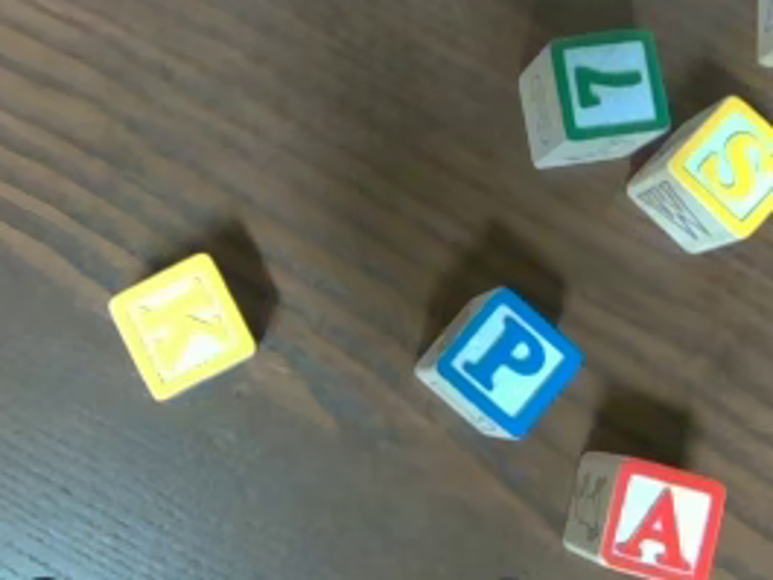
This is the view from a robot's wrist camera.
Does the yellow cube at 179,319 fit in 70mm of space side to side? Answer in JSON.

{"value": true}

